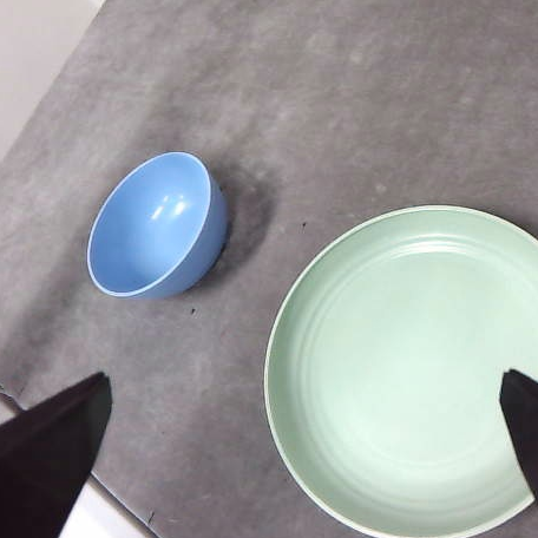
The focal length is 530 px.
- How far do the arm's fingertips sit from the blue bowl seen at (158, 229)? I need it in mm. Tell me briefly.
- It measures 409 millimeters.
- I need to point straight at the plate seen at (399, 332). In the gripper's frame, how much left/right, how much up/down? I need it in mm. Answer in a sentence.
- It's 61 millimeters to the right and 97 millimeters down in the gripper's frame.
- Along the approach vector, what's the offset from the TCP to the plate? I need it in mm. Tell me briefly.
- 202 millimeters along the approach axis.
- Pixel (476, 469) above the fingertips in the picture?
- No.
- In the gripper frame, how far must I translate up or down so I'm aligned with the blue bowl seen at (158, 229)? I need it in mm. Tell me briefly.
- Move the gripper 83 millimeters down.
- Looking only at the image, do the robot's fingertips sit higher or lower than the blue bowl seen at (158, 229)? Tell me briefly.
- The robot's fingertips are lower in the image.
